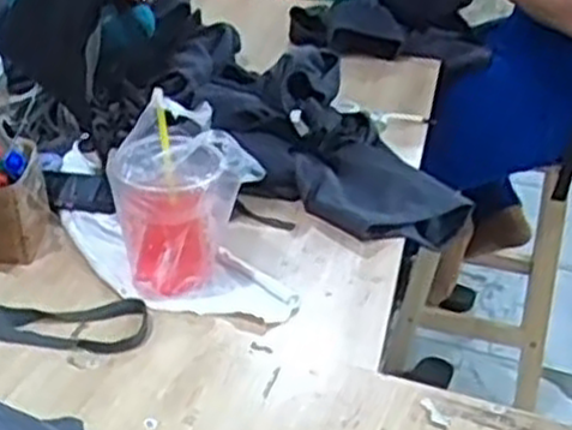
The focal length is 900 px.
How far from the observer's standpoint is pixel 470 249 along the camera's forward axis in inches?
77.41

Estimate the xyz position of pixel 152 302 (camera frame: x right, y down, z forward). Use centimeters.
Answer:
(-13.7, 9.0, 92.3)

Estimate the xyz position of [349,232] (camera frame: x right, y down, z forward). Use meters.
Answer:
(0.070, 0.021, 1.045)

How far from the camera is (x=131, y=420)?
0.727m

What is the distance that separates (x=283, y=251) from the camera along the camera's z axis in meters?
1.013

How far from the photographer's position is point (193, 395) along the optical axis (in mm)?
755

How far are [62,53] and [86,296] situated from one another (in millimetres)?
264

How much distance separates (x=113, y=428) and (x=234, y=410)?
0.103 m

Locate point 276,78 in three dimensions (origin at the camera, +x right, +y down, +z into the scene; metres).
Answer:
(-0.014, -0.166, 1.142)

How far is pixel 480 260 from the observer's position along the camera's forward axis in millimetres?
1936

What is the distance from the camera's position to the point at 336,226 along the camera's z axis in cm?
105.1

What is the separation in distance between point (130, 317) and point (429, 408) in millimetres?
281

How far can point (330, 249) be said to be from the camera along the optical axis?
1.026 m

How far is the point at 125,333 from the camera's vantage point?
80.3cm

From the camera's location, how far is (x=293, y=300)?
3.073 feet
